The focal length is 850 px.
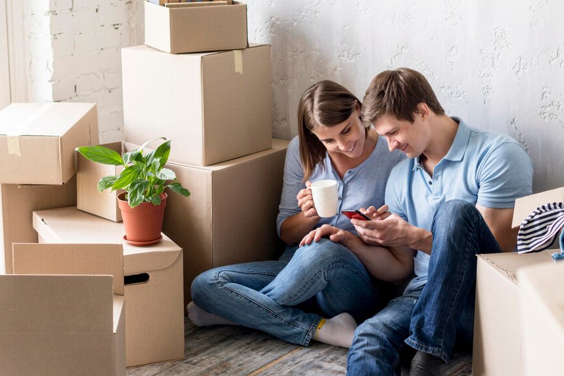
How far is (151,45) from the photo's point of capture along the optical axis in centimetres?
286

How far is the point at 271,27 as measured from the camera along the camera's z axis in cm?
306

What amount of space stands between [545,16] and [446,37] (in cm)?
32

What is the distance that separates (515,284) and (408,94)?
658 millimetres

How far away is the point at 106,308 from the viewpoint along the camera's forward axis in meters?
1.94

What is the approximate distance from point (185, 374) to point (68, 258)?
52 centimetres

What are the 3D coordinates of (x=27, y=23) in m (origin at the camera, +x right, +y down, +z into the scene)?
(-0.96, -0.62, 3.19)

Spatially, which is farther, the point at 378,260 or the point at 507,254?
the point at 378,260

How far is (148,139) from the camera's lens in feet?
9.47

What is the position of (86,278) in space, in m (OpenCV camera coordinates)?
(-0.44, 0.21, 1.91)

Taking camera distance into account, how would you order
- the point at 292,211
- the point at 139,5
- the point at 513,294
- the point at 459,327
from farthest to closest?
the point at 139,5, the point at 292,211, the point at 459,327, the point at 513,294

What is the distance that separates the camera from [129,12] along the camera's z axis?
11.2 ft

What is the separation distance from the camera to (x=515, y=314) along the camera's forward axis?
6.38 ft

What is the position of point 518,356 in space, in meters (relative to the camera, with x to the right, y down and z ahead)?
(0.54, 0.39, 1.95)

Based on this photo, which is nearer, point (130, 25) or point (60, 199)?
point (60, 199)

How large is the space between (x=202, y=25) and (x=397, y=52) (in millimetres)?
637

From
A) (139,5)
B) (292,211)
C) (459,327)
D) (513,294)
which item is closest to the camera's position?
(513,294)

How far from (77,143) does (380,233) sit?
1038 mm

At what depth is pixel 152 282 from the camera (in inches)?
96.1

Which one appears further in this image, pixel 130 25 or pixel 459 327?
pixel 130 25

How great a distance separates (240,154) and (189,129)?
0.69 feet

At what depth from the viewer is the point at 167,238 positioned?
8.38ft

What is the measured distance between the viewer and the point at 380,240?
239 cm
